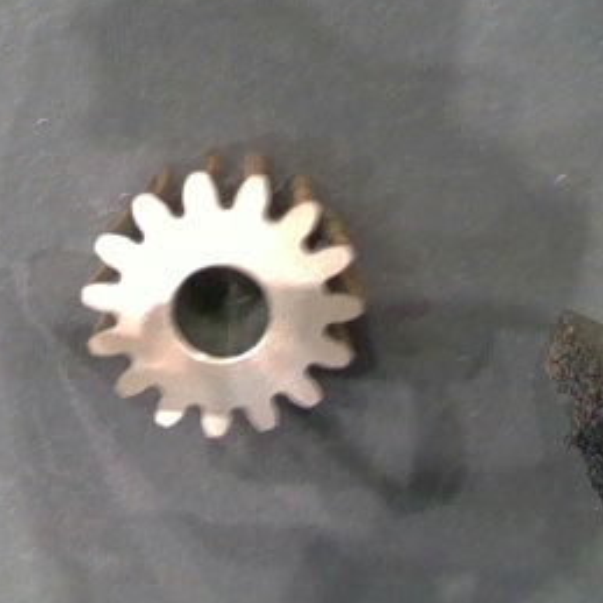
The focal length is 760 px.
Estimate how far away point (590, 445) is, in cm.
11.0
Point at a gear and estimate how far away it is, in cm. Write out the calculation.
Pixel: (224, 308)
Endpoints: (198, 173), (241, 409)
Size in the image = √((241 - 198)² + (409 - 173)²) = 240 px
Physical size ≈ 3.8 cm
Distance from the camera = focal length × physical size / size in the image = 760 × 3.8 / 240 = 12.0 cm
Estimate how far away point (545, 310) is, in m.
0.139
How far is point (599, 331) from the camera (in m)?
0.114
